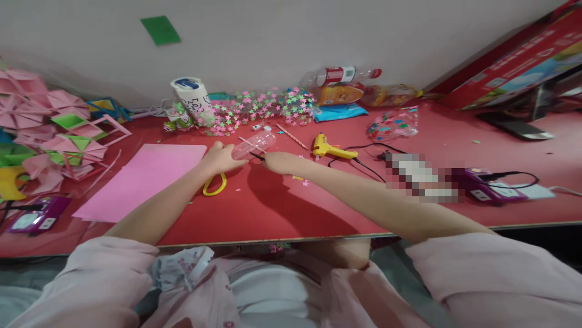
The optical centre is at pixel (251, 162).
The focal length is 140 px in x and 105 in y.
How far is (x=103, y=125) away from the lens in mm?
541

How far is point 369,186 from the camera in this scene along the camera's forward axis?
198mm

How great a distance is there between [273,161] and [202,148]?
0.26 metres

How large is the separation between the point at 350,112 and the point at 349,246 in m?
0.54

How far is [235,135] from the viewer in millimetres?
505

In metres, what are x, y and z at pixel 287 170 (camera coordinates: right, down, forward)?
(0.070, 0.020, 0.279)

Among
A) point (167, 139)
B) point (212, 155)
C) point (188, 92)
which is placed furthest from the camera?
point (167, 139)

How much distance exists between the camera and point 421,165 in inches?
14.01

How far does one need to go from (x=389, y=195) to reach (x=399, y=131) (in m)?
0.34

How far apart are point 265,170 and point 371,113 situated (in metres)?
0.50

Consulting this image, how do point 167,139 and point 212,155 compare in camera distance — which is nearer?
point 212,155

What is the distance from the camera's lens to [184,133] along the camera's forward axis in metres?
0.52

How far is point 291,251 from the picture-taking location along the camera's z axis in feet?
1.40

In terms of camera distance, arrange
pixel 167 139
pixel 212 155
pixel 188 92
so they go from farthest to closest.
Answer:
1. pixel 167 139
2. pixel 188 92
3. pixel 212 155

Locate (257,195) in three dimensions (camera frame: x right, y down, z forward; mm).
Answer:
(14, 102, 345)

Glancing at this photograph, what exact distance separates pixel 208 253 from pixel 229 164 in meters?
0.22

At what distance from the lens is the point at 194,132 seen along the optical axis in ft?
1.70

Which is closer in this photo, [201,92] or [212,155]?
[212,155]

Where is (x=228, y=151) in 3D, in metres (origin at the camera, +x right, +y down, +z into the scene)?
(-0.055, -0.036, 0.347)

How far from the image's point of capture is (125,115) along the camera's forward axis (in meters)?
0.56

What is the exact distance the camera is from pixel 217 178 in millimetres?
376

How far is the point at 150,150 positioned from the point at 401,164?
73.5 centimetres
